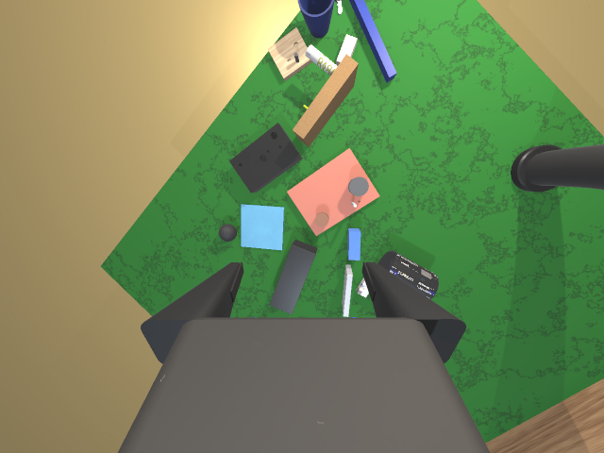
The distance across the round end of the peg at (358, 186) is 3.9 cm.
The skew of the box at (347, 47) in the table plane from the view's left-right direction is 68°.
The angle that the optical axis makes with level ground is 77°.
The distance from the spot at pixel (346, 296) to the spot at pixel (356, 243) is 11.7 cm.
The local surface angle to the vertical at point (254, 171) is 90°.
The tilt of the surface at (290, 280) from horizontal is 0°.
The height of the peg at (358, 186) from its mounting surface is 3.8 cm.
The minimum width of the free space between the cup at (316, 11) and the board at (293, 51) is 1.8 cm.
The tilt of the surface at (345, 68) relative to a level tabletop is 1°.
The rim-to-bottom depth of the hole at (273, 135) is 1.2 cm.
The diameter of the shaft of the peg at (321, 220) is 3.0 cm.
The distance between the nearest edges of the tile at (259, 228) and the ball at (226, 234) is 1.0 cm.
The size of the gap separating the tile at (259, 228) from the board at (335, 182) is 2.8 cm.
